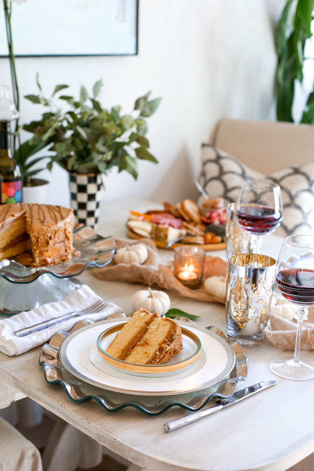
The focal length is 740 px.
Question: What gripper opening do I need for the gold patterned tumbler @ (248, 297)?
[a] 130 mm [b] 217 mm [c] 47 mm [d] 78 mm
Answer: d

Question: i need the depth for the gold patterned tumbler @ (248, 297)
[a] 1297 mm [b] 835 mm
Answer: a

Question: Which one is more distant from the lens: the silver fork or the silver knife?
[a] the silver knife [b] the silver fork
Answer: b

Question: How long is the ruffled glass charger plate @ (138, 399) physically?
[a] 91 mm [b] 136 mm [c] 303 mm [d] 203 mm
Answer: c

Question: Roughly how long would you say the gold patterned tumbler @ (248, 297) is?
[a] 286 mm [b] 161 mm
Answer: b

